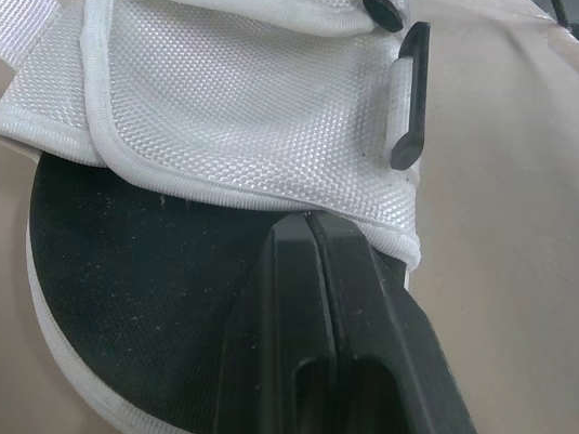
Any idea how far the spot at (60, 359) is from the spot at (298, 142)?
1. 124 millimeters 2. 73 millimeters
2
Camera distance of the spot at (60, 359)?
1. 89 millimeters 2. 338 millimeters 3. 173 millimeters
1
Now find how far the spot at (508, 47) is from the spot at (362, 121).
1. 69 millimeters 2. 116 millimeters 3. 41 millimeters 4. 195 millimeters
4
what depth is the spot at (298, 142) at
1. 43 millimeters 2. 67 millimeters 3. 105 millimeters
3
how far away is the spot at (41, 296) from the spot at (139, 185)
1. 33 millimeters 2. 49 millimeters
1
